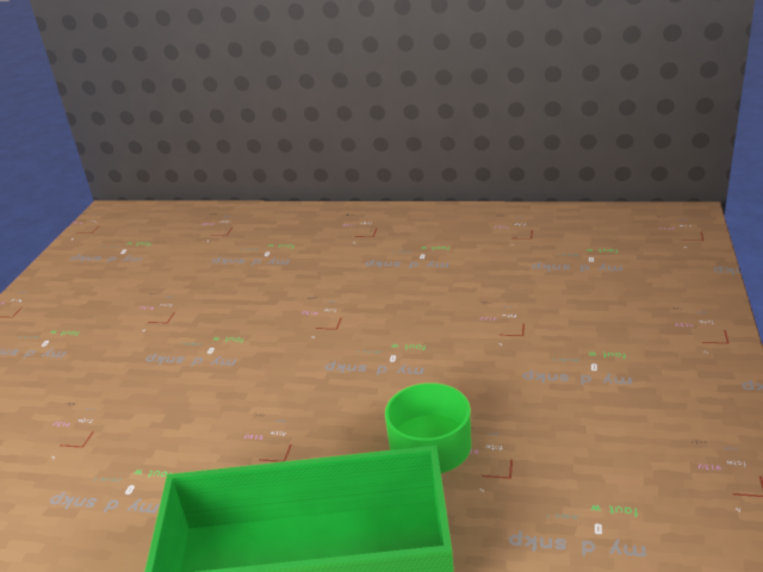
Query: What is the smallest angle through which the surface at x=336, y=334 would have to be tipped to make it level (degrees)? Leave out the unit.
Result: 0
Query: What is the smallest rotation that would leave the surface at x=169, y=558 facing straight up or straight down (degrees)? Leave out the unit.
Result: 90
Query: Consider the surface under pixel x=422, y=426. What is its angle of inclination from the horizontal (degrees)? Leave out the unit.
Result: 0
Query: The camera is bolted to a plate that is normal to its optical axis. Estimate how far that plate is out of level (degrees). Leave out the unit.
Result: 57
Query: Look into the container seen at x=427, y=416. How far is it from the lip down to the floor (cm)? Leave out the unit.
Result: 4
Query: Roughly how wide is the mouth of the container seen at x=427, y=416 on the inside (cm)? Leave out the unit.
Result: 7
